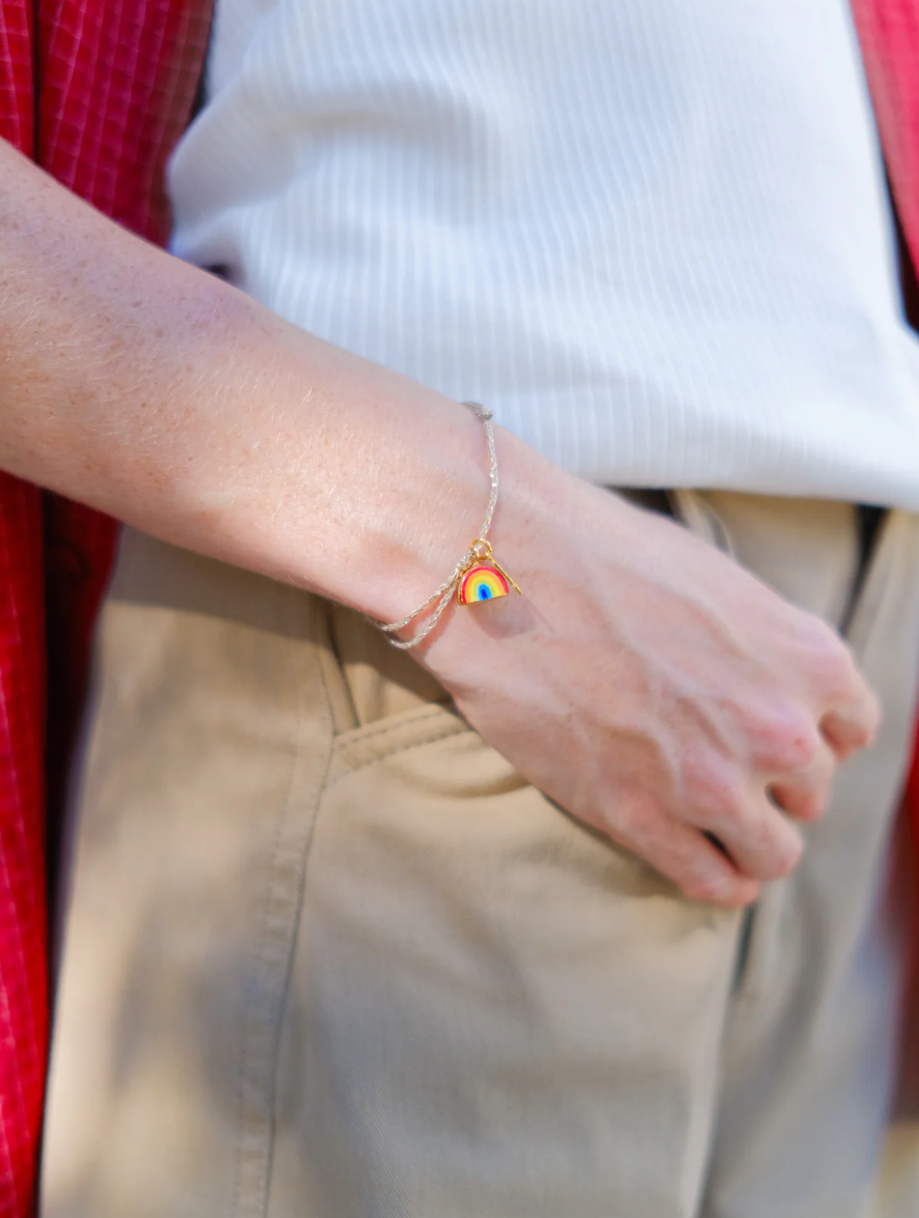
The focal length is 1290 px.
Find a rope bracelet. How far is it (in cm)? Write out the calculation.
Position in the image: (469, 568)
Opposite edges: (405, 650), (490, 412)
Size in pixels = sqrt((490 - 405)**2 + (650 - 412)**2) = 253 px
True size ~ 6.0 cm
Distance from the camera = focal length * true size / size in pixels = 1290 * 6.0 / 253 = 30.6 cm
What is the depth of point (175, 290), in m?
0.293
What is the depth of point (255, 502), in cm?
29.5
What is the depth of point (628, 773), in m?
0.321
